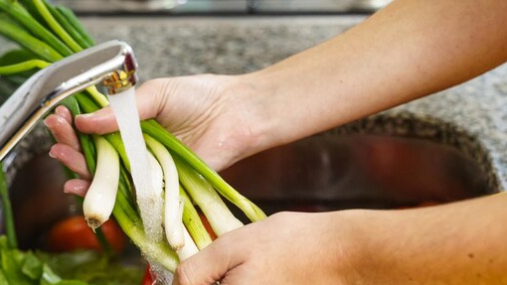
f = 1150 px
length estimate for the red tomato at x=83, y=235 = 0.08 meters
